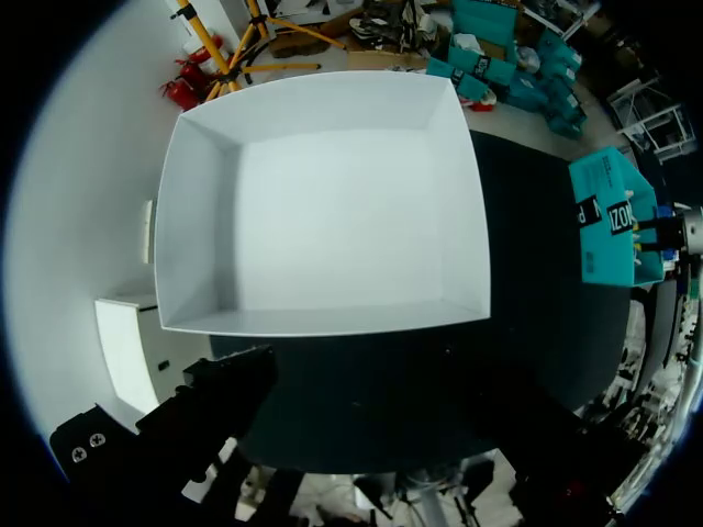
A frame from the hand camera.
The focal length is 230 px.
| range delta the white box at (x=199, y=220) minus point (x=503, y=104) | -82.0 centimetres |
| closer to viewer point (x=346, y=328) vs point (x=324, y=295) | point (x=346, y=328) |
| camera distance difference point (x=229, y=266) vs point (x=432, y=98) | 9.5 centimetres |
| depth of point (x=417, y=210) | 34.3 centimetres |
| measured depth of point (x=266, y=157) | 34.0 centimetres |
